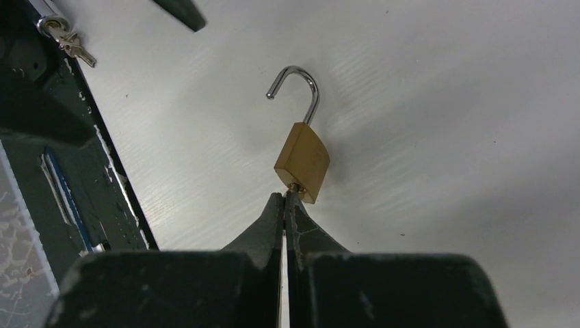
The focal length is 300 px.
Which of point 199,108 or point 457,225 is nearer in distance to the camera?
point 457,225

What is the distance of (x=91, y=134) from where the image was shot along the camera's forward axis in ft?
0.46

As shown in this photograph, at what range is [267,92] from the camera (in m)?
0.20

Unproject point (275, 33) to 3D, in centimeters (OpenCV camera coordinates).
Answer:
(-0.8, -8.7, 19.4)

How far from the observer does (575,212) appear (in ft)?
0.48

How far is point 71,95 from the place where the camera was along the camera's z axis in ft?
0.85

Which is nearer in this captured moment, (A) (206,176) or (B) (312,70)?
(B) (312,70)

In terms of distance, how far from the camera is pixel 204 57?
0.699ft

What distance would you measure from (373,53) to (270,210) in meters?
0.12

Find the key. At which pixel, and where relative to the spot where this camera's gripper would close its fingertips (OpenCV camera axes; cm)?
[294,186], offset (0.5, -0.6, 0.6)

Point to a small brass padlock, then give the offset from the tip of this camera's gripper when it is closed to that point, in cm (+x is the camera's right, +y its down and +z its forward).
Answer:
[303, 160], offset (0.9, -1.9, 0.8)

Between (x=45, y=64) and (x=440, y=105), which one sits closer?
(x=440, y=105)

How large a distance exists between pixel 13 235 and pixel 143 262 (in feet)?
1.20

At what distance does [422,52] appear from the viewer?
0.545 feet

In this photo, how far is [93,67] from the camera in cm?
25.1

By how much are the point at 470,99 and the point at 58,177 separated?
326mm

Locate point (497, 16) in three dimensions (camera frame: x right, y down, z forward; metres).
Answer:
(0.110, -0.078, 0.154)

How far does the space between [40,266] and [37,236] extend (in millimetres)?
29

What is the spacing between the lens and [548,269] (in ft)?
0.49
